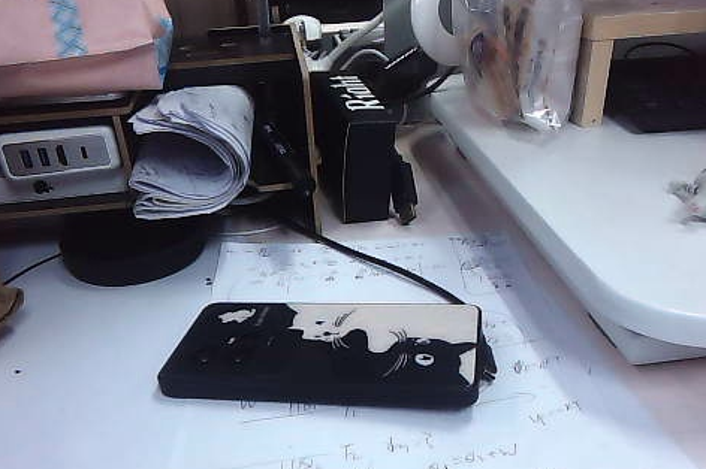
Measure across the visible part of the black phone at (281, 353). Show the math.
Physical span ≈ 16.6 cm
Opposite edges: (172, 353), (481, 355)
Apparent span = sqrt((481 - 172)^2 + (355 - 353)^2) = 309 px
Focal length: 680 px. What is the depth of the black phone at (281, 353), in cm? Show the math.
Depth = focal length * physical span / apparent span = 680 * 16.6 / 309 = 36.5 cm
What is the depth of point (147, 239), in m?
0.475
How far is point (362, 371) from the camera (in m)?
0.344
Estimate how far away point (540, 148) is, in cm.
49.7
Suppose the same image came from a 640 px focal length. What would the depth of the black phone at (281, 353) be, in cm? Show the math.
Depth = focal length * physical span / apparent span = 640 * 16.6 / 309 = 34.4 cm
